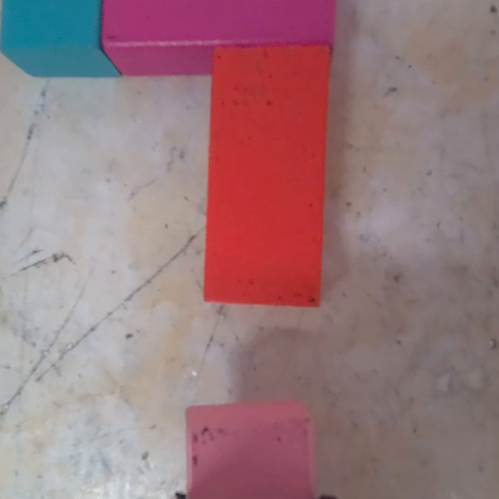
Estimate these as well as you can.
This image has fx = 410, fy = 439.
Input: How much is the width of the red-orange block at (x=263, y=177), in cm? Round it. Tell me briefly.
Output: 3cm
Input: distance from the red-orange block at (x=263, y=177) to the teal block at (x=53, y=11), in cm? Round it. Answer in a sentence.
Output: It's about 7cm.
